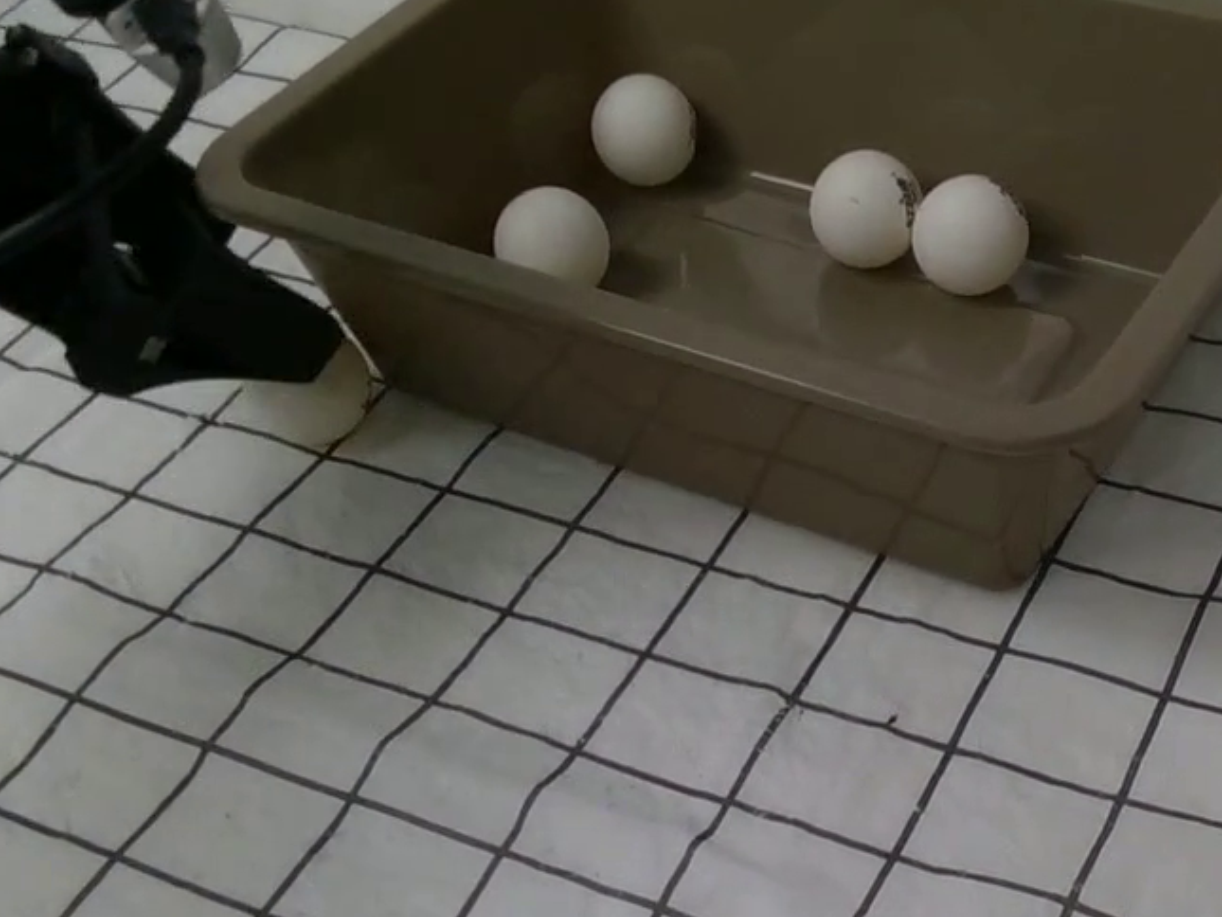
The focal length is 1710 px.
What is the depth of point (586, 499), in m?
0.562
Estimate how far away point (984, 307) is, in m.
0.613
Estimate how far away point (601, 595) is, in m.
0.531
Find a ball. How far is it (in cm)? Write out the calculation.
Position in the image: (866, 194)
Opposite edges: (849, 266), (877, 152)
Span in the image = sqrt((877 - 849)^2 + (266 - 152)^2) = 117 px
Physical span ≈ 4.0 cm
Distance from the camera = focal length * physical span / span in the image = 1710 * 4.0 / 117 = 58.5 cm
